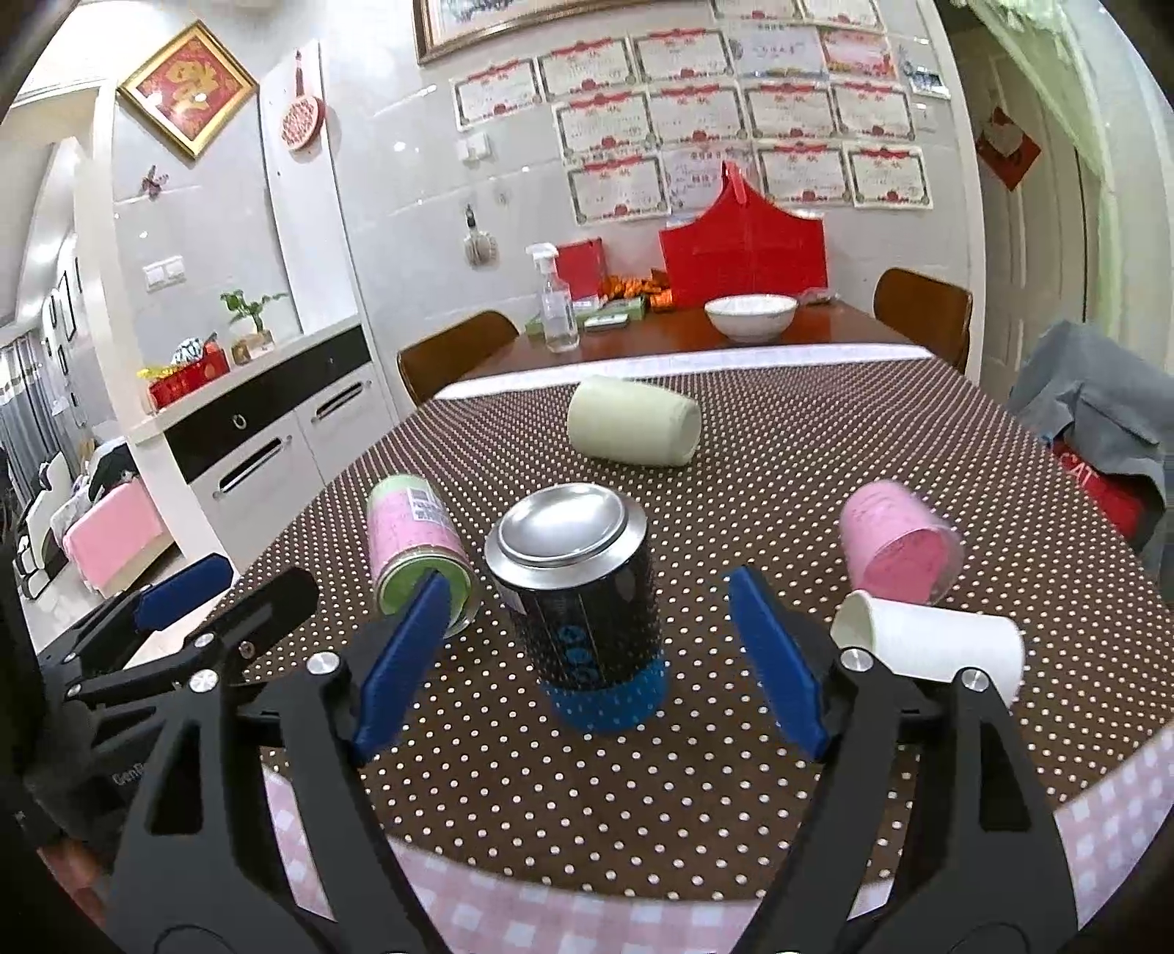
Is the pink cup closer to the image's left edge than to its right edge?
Answer: no
Suppose two grippers wait at opposite side edges of the image. Which one, left or right, has the shorter reach to the pink cup?
Answer: right
